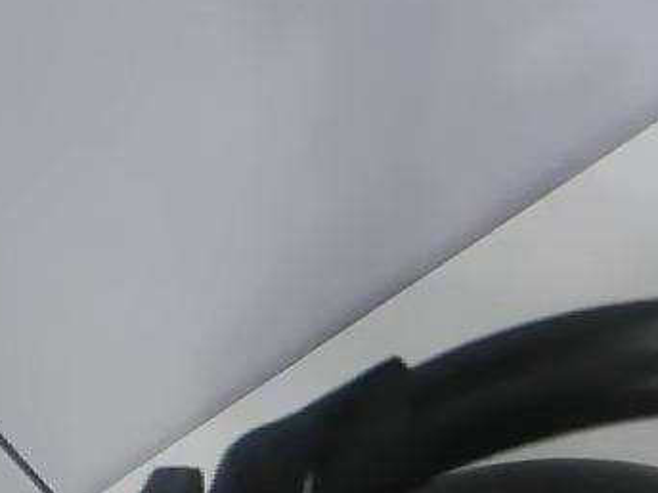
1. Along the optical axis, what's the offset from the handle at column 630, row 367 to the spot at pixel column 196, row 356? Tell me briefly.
It's 0.282 m deeper.
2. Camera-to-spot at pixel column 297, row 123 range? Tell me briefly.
Roughly 0.351 m.
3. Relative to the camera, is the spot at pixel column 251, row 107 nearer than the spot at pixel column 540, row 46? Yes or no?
Yes
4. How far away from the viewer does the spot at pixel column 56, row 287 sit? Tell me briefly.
Its depth is about 0.328 m.
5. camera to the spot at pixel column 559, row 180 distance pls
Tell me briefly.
I'd say 0.433 m.
